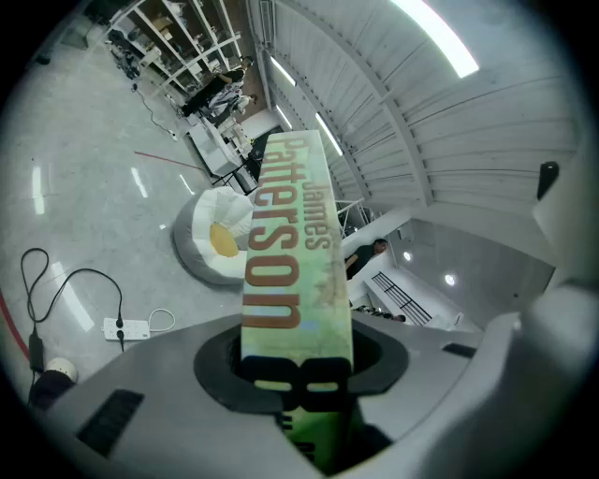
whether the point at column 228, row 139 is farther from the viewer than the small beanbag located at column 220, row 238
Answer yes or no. yes
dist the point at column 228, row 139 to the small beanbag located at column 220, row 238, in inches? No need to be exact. The point at column 228, row 139 and the small beanbag located at column 220, row 238 sit about 207 inches from each other.
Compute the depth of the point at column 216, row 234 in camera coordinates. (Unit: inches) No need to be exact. The camera is separated from the point at column 216, row 234 by 46 inches.
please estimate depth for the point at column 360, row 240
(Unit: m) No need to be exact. The z-distance from the camera to the point at column 360, row 240 is 2.31 metres.
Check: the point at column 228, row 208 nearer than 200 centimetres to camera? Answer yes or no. yes
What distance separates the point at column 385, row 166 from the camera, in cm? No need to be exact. Measured from the camera, the point at column 385, row 166 is 265 centimetres away.
